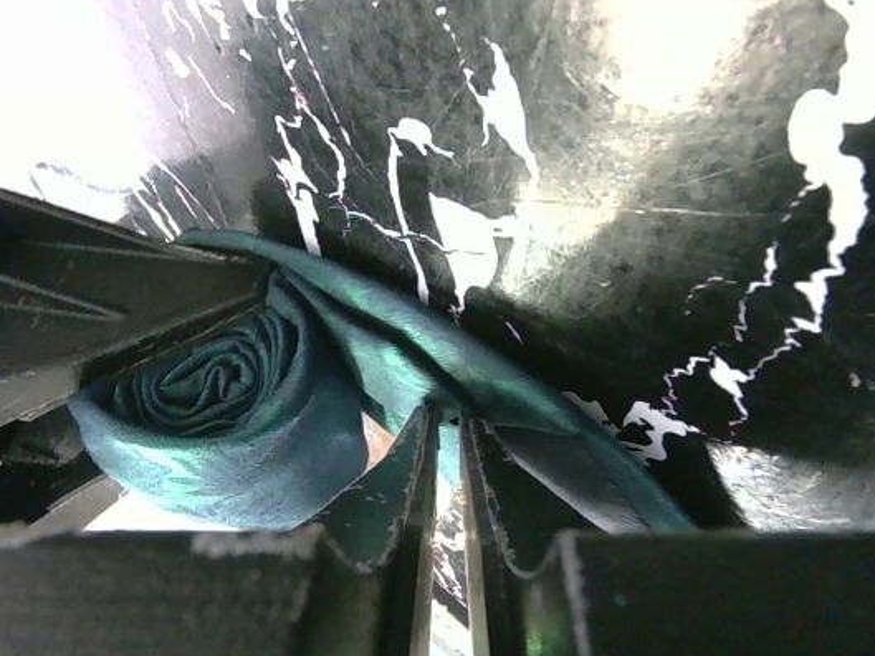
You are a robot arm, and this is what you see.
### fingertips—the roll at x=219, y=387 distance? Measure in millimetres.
54mm

